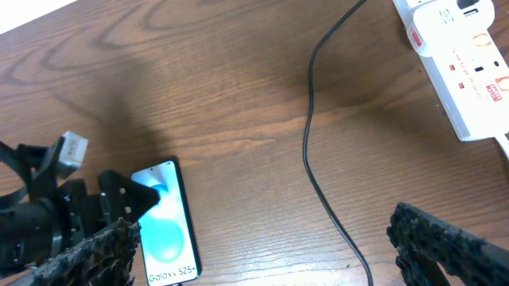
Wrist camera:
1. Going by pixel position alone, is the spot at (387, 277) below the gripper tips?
Yes.
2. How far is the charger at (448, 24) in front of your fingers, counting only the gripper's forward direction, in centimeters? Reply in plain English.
Projected onto the approach axis, the distance from the fingertips to the charger at (448, 24) comes to 21.3 cm.
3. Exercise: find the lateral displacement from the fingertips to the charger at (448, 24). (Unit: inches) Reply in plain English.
Relative to the jaws, the side-to-side position of the charger at (448, 24) is 7.7 in to the right.
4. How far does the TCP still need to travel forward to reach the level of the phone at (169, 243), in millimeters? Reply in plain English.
Measured along the approach axis, the fingertips are short of the phone at (169, 243) by 176 mm.
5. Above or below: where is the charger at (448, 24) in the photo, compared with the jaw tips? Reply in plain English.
In the photo, the charger at (448, 24) is above the jaw tips.
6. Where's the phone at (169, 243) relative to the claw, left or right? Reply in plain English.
Aligning the TCP with the phone at (169, 243) requires a shift to the left.
